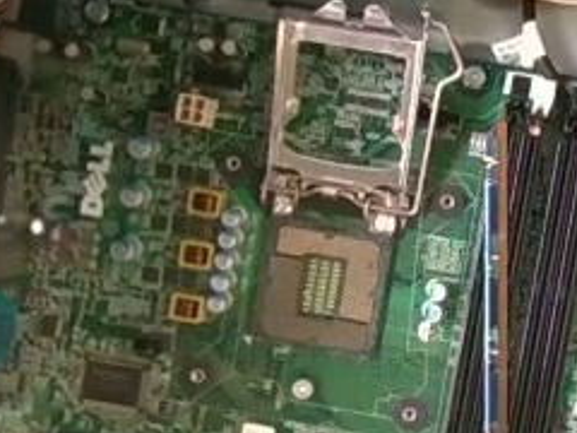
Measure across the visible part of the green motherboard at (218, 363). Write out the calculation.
Real span ~ 15.3 cm
Endpoints: (20, 327), (450, 407)
Span in pixels = sqrt((450 - 20)**2 + (407 - 327)**2) = 437 px
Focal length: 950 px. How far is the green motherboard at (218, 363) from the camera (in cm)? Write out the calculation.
Distance = focal length * real span / span in pixels = 950 * 15.3 / 437 = 33.3 cm
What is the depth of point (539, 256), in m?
0.323
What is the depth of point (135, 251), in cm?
32.8
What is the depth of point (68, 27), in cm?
32.9
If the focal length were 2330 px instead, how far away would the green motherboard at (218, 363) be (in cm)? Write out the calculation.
Distance = focal length * real span / span in pixels = 2330 * 15.3 / 437 = 81.6 cm
